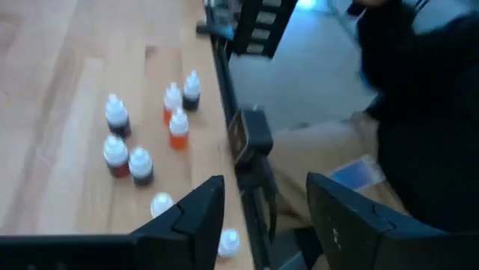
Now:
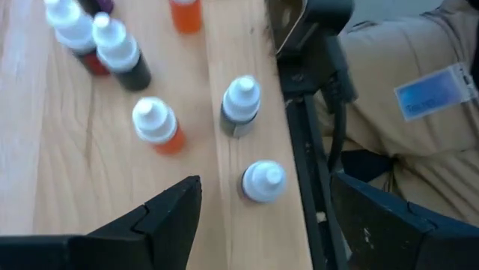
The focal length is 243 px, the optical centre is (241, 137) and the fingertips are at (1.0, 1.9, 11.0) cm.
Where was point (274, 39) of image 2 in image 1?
[232, 154]
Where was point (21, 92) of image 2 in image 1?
[64, 189]
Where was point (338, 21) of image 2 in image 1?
[266, 149]
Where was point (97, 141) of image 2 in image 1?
[115, 220]
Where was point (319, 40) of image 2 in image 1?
[257, 159]
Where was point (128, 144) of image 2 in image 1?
[137, 222]
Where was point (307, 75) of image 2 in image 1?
[252, 177]
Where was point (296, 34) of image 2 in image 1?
[244, 155]
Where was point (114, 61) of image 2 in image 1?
[139, 172]
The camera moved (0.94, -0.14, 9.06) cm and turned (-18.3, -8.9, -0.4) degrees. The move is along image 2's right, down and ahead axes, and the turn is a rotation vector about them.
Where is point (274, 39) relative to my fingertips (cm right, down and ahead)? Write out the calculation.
Match in image 1: (232, 154)
Lens distortion: small
With the camera's turn undone = (232, 154) rotated by (18.3, 8.9, 0.4) degrees = (271, 75)
Disparity in y = 75 - 39 = 36 px
Pixels from centre = 75 - 137 = -62 px
Depth = (focal length * move down - pixels from centre * move ahead) / disparity = (243 * (-0.14) - (-62) * 9.06) / 36 = (-34.02 - (-561.72)) / 36 = 527.7 / 36 = 14.7 cm
Right of the camera = (x - centre x) * depth / focal length = (274 - 241) * 14.7 / 243 = 2.0 cm
Down from the camera = (y - centre y) * depth / focal length = (39 - 137) * 14.7 / 243 = -5.9 cm
Offset = (right, down, depth) - fingertips = (2.0, -5.9, 14.7) - (1.0, 1.9, 11.0) = (1.0, -7.8, 3.7) cm
Between the fingers? no
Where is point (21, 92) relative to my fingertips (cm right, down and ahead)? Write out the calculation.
Match in image 1: (64, 189)
Lens distortion: small
With the camera's turn undone = (64, 189) rotated by (18.3, 8.9, 0.4) degrees = (118, 108)
Disparity in x = 118 - 21 = 97 px
Pixels from centre = 118 - 241 = -123 px
Depth = (focal length * move right - pixels from centre * move ahead) / disparity = (243 * 0.94 - (-123) * 9.06) / 97 = (228.42 - (-1114.38)) / 97 = 1342.8 / 97 = 13.8 cm
Right of the camera ≈ -12.7 cm
Down from the camera ≈ -2.6 cm
Offset = (right, down, depth) - fingertips = (-12.7, -2.6, 13.8) - (1.0, 1.9, 11.0) = (-13.7, -4.5, 2.8) cm
Between the fingers? no
